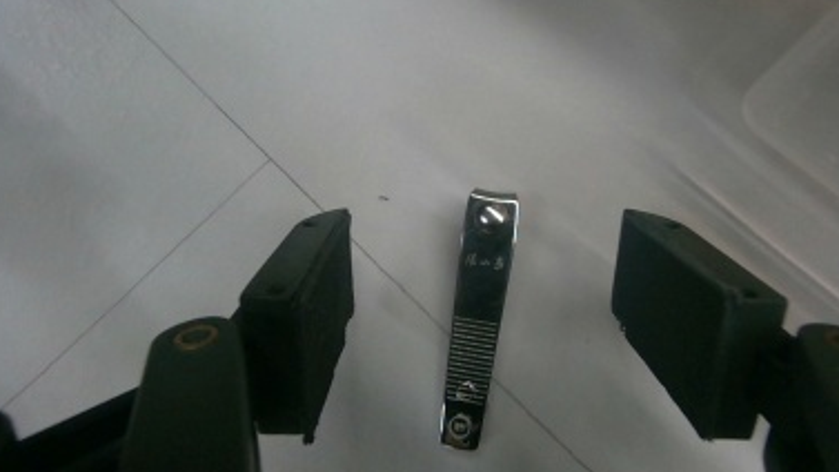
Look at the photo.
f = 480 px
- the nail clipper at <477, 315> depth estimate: 108 mm
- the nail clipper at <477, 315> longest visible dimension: 57 mm
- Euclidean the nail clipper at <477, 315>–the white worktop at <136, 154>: 102 mm
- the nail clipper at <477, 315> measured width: 10 mm
